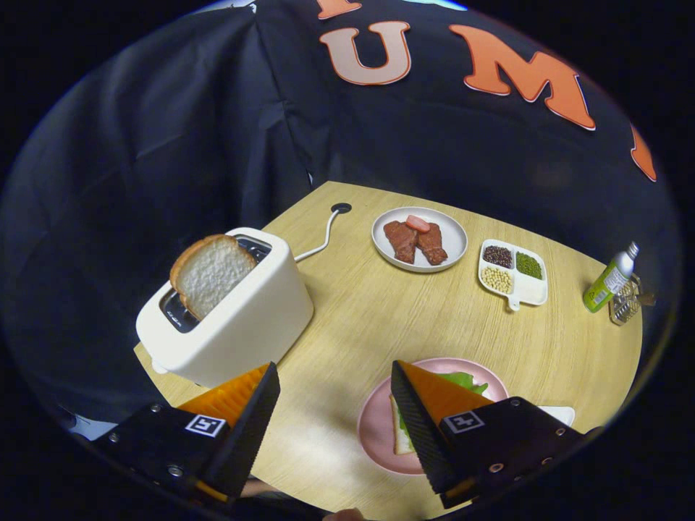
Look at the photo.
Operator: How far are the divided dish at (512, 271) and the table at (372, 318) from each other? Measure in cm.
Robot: approximately 30.3 cm
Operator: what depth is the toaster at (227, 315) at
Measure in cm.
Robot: approximately 19.7 cm
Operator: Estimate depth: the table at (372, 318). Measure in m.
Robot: approximately 0.375 m
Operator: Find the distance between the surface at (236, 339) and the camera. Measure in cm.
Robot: approximately 21.1 cm
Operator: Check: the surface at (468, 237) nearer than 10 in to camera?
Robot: no
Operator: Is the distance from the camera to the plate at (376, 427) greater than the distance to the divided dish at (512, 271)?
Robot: no
